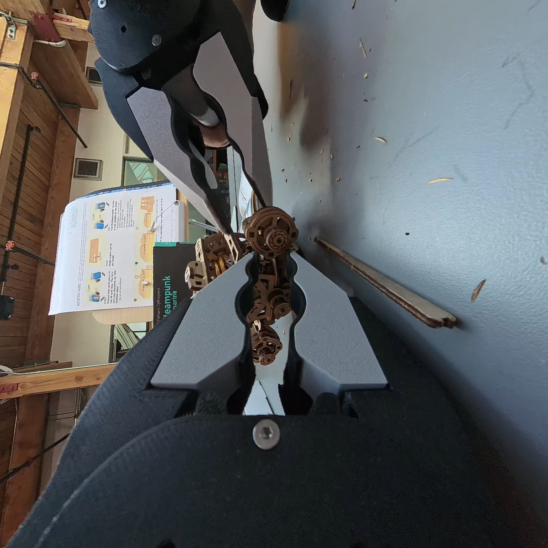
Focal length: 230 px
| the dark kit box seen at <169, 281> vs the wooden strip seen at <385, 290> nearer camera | wooden strip |
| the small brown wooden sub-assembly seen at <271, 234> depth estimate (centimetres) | 12.8 |
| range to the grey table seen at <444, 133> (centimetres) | 6.9 |
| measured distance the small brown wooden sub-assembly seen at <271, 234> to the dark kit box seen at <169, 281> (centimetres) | 35.1 |
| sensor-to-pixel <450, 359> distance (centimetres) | 7.0 |
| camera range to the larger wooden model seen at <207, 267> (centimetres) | 16.4 |
